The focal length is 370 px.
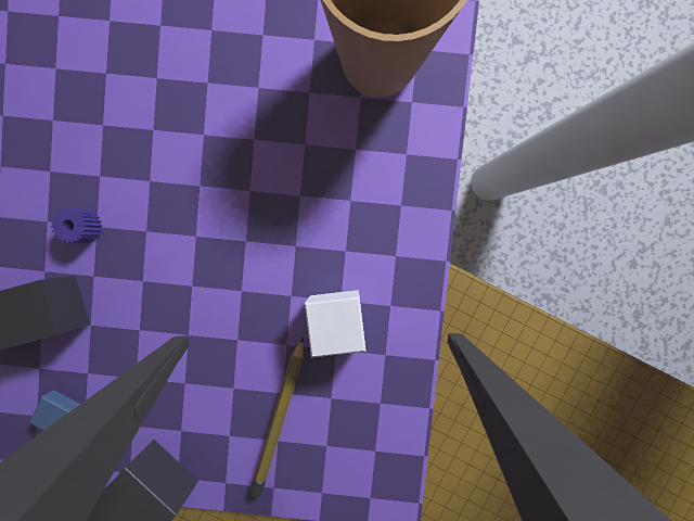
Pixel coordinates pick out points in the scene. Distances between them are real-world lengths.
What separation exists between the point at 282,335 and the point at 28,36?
0.30m

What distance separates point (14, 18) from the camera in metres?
0.28

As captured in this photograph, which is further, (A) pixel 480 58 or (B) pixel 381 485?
(A) pixel 480 58

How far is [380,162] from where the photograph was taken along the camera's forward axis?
0.28m

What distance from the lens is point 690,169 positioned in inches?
35.44

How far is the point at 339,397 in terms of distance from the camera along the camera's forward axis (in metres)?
0.29

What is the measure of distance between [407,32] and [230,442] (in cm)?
34.0

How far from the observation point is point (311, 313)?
9.79 inches

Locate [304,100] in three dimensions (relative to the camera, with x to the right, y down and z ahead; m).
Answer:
(-0.032, -0.120, 0.278)

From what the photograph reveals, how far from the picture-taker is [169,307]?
0.29 m

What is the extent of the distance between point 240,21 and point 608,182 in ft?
3.14

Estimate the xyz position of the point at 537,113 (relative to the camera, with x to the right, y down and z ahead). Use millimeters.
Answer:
(463, -357, 899)

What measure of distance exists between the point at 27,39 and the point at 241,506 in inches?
15.57

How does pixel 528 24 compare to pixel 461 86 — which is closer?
pixel 461 86

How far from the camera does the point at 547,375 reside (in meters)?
0.29

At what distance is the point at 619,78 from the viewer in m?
0.89

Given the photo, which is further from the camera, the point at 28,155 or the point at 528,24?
the point at 528,24
